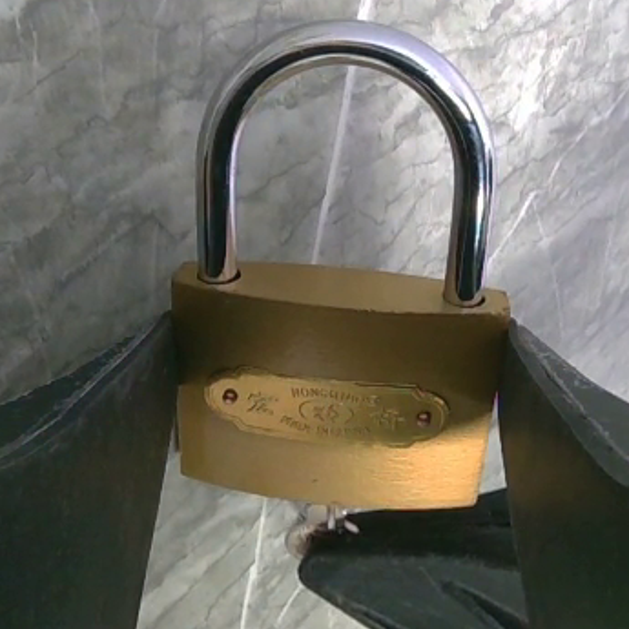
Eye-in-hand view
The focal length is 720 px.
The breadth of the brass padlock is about 2.3 inches.
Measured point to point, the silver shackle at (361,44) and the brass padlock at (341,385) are 2.5 inches apart.
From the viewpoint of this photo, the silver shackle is 4.5 inches away.
